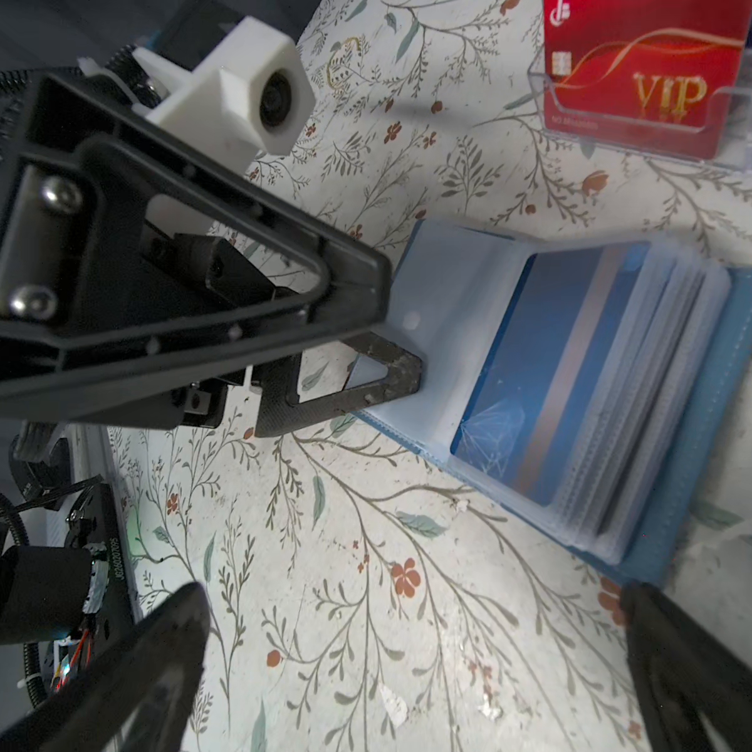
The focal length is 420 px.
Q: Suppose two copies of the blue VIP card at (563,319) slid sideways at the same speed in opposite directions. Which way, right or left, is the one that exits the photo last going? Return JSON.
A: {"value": "left"}
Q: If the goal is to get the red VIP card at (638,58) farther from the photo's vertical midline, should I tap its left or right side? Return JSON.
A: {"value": "left"}
